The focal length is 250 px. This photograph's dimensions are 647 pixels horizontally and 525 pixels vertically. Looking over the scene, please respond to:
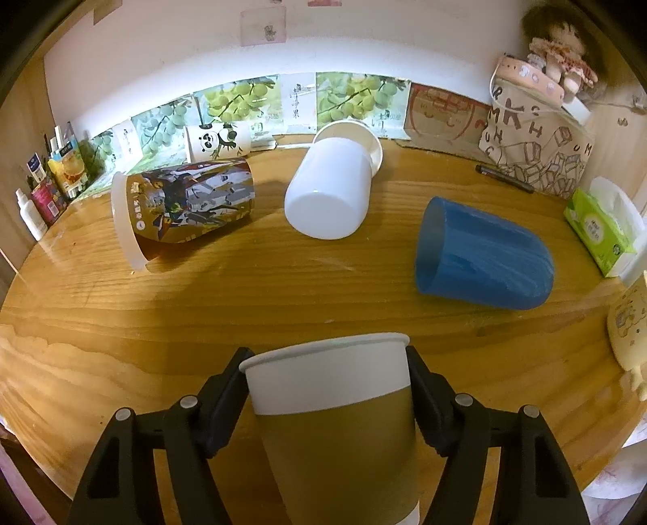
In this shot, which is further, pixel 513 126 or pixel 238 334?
pixel 513 126

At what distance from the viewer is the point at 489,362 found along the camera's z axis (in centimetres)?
13.7

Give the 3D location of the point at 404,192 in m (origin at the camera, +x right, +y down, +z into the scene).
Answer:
(0.083, -0.100, 0.246)

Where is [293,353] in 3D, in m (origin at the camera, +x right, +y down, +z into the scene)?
(-0.010, 0.020, 0.070)

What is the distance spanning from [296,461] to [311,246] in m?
0.16

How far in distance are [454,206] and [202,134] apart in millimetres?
283

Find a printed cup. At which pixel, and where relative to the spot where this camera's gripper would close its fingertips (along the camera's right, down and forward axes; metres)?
(182, 206), offset (-0.106, -0.093, 0.023)

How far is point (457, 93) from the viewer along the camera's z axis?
291mm

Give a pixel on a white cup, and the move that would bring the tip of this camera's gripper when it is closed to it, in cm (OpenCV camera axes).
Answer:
(330, 194), offset (0.0, -9.7, 3.0)

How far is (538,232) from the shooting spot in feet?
0.73

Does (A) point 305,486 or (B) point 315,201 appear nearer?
(A) point 305,486

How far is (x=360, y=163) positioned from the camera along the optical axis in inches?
7.42

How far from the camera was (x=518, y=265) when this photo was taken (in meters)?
0.12

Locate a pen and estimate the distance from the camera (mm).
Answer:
(506,178), 285 mm

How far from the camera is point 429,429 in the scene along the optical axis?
0.07m

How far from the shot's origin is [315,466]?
63mm

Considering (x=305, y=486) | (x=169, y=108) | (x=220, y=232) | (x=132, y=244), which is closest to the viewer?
(x=305, y=486)

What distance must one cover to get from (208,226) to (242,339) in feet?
0.32

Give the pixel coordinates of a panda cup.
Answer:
(218,141)

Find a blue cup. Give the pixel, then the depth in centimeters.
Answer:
(485, 255), 12.6 centimeters

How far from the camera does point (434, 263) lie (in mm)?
137

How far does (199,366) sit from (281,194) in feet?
0.59
